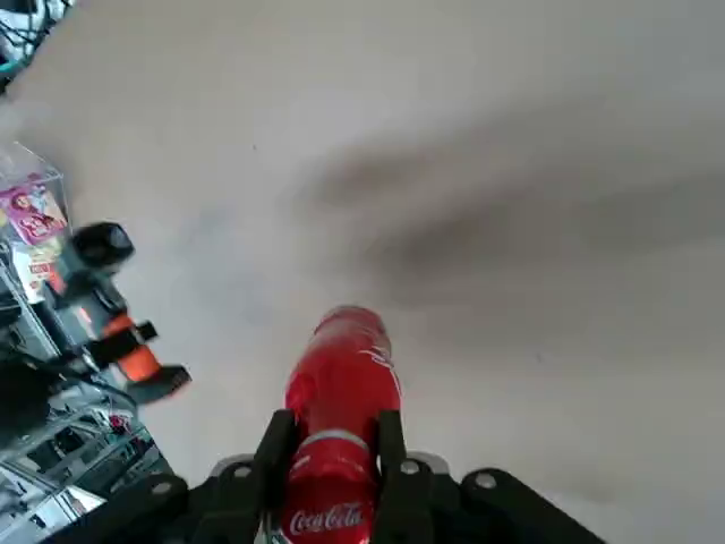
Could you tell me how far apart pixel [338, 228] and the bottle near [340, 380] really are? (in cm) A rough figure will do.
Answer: 41 centimeters
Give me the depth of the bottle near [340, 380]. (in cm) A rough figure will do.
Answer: 17 centimeters
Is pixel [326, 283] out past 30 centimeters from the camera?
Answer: yes
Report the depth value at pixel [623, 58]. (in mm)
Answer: 350 millimeters
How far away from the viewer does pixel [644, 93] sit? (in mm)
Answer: 353 millimeters
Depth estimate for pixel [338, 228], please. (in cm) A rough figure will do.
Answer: 57 centimeters
